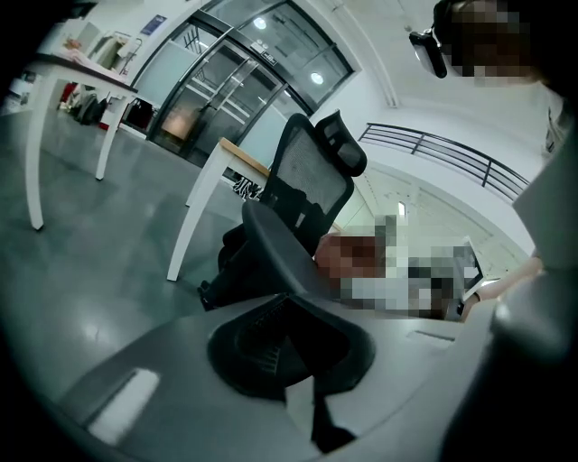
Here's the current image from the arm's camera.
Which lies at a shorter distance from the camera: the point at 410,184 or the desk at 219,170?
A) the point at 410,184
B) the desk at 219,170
B)
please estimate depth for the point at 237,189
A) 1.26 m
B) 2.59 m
B)
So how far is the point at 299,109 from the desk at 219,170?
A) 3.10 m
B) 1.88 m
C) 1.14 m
A)
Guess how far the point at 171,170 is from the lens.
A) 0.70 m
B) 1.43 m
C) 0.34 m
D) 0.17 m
B)
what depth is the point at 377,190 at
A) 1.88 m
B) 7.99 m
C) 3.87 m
C)
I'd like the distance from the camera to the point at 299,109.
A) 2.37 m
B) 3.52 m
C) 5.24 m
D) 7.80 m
A)
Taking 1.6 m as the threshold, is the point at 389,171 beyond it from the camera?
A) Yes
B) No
A)
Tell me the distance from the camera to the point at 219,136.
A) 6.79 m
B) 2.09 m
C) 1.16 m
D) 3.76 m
B)
